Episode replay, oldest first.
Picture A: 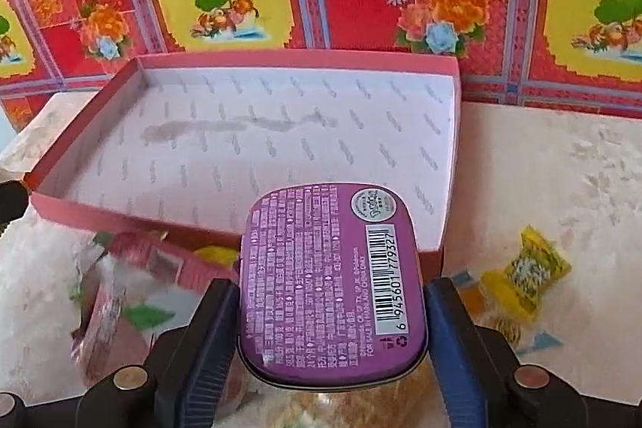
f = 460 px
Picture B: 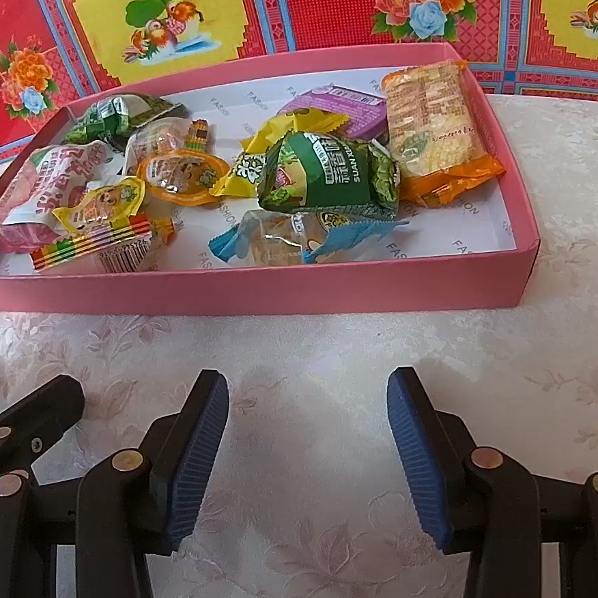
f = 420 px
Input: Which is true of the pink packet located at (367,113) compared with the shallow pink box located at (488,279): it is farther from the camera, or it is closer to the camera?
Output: farther
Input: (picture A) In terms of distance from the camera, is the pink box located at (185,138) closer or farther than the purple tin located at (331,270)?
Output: farther
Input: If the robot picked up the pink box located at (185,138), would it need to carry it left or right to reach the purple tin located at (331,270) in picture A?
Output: right
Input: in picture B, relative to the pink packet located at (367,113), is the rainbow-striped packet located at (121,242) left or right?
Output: left
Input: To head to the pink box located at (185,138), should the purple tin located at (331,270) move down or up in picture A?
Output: up
